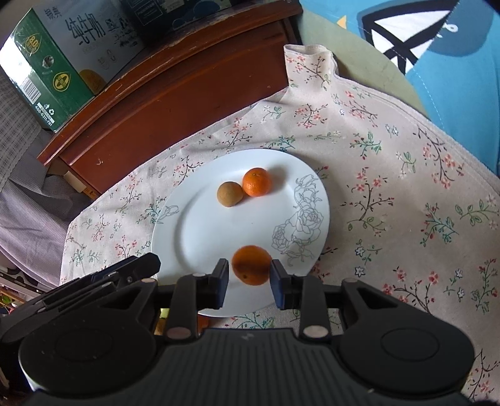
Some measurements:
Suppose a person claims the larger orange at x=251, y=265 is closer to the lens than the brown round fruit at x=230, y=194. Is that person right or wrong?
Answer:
right
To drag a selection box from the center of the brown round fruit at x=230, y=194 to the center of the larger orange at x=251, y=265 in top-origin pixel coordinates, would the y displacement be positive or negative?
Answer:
positive
